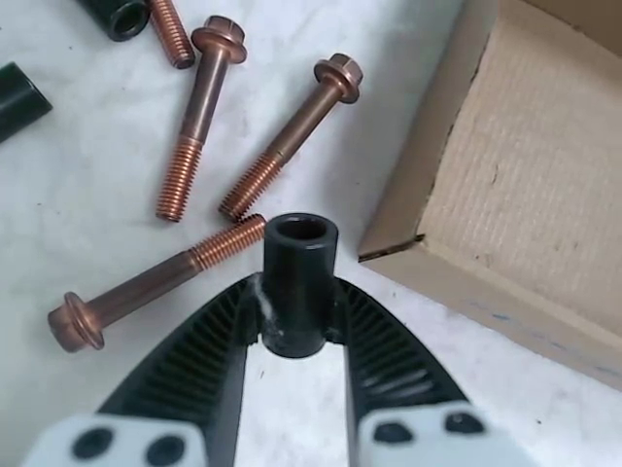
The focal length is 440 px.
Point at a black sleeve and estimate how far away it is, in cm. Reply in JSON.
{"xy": [299, 282], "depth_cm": 11.9}
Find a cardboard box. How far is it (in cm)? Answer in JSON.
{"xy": [525, 186], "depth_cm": 21.2}
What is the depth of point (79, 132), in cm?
17.0
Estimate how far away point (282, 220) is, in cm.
12.6
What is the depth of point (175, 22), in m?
0.179
